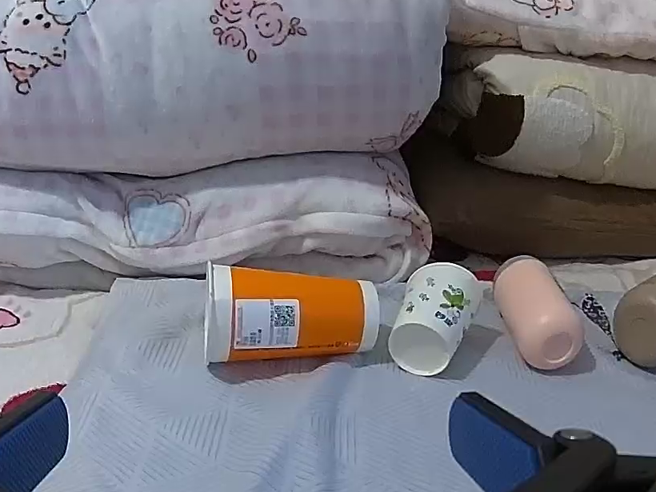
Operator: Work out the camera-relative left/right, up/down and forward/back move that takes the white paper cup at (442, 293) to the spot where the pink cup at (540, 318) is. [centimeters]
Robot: Right 8.4 centimeters, then down 2.1 centimeters, then back 1.6 centimeters
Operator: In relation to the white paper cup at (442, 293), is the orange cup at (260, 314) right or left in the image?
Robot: Left
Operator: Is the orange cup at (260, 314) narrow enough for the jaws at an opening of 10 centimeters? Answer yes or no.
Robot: Yes
